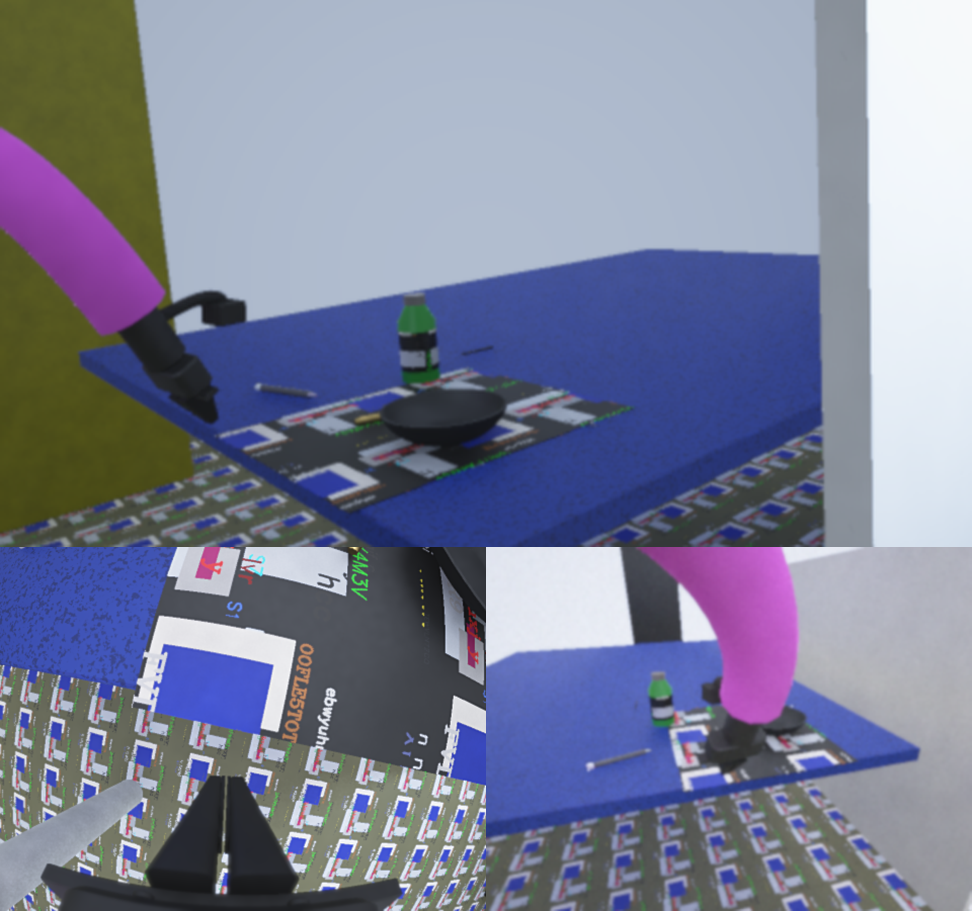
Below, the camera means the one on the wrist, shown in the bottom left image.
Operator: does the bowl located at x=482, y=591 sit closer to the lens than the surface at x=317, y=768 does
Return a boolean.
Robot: true
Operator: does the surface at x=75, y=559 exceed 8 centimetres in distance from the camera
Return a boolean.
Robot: true
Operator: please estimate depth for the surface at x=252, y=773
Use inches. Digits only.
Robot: 30.4
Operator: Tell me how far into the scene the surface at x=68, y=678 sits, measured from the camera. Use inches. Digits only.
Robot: 29.7
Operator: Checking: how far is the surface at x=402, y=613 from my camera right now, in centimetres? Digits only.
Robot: 13.2
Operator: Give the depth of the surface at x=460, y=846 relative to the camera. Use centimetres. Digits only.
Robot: 79.9
